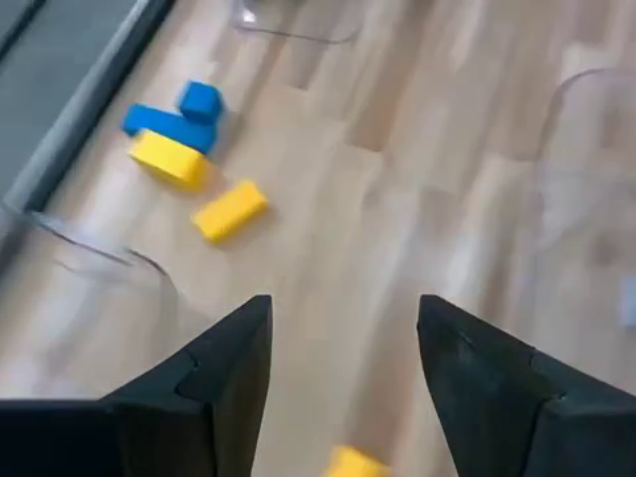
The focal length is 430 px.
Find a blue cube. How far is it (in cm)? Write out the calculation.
Position in the image: (199, 106)
Opposite edges: (182, 96), (221, 109)
Apparent size = √((221 − 182)² + (109 − 96)²) = 41 px
Physical size ≈ 3.7 cm
Distance = focal length × physical size ÷ apparent size = 430 × 3.7 ÷ 41 = 38.8 cm
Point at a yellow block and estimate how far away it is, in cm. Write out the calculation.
Position in the image: (223, 216)
Opposite edges: (202, 232), (257, 191)
Apparent size = √((257 − 202)² + (232 − 191)²) = 69 px
Physical size ≈ 5.9 cm
Distance = focal length × physical size ÷ apparent size = 430 × 5.9 ÷ 69 = 36.8 cm
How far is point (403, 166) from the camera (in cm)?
39.0
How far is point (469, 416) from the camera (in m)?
0.079
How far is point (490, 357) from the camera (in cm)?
7.3
